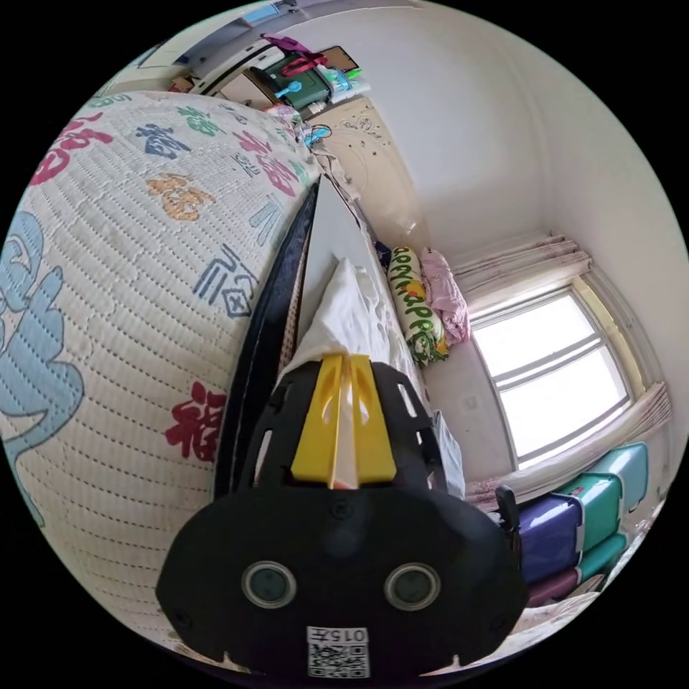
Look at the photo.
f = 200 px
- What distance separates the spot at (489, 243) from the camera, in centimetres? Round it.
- Its depth is about 224 cm.
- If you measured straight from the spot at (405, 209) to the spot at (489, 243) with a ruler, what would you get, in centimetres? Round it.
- I'd say 140 cm.
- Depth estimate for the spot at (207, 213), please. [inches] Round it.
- It's roughly 7 in from the lens.
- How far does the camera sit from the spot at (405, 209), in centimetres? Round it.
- I'd say 197 cm.
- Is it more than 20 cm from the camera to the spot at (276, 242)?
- yes
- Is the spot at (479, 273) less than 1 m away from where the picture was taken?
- no
